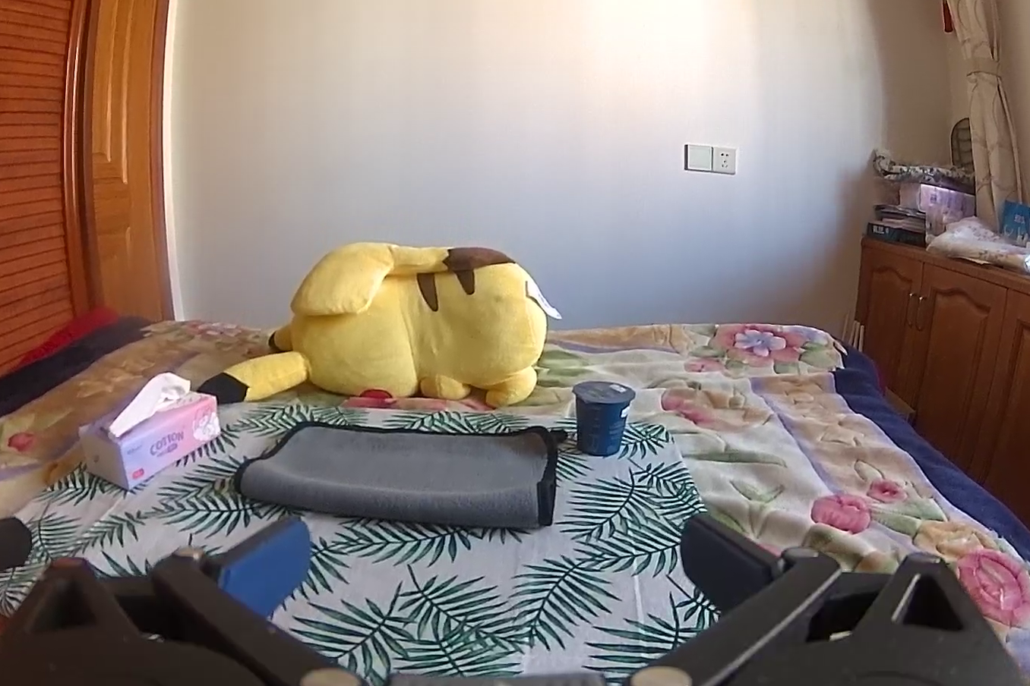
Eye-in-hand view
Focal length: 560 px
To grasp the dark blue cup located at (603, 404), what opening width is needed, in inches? 2.1 in
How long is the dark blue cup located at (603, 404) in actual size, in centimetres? Roughly 8.2 cm at its longest.
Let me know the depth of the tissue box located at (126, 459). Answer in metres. The depth is 0.480 m.
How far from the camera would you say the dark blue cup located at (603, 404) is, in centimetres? 58.4 cm from the camera.
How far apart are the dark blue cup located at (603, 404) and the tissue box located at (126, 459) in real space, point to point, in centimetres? The distance is about 50.3 cm.
